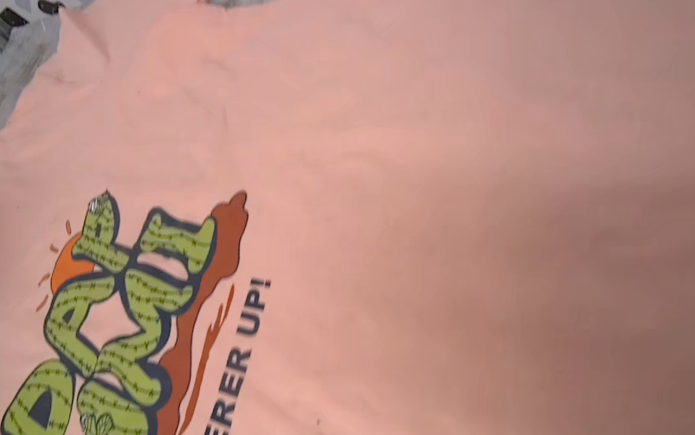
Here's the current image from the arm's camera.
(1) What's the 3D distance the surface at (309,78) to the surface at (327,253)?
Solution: 12.0 centimetres.
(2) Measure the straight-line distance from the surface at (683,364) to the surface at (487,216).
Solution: 8.6 centimetres.
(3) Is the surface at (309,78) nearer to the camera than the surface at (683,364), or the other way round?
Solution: The surface at (683,364).
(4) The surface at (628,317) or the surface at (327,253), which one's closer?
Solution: The surface at (628,317).
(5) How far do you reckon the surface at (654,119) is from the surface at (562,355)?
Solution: 9.9 centimetres.
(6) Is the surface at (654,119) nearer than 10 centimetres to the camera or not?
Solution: No.
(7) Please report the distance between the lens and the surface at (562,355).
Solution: 17.4 centimetres.
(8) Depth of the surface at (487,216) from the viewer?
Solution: 21.0 centimetres.
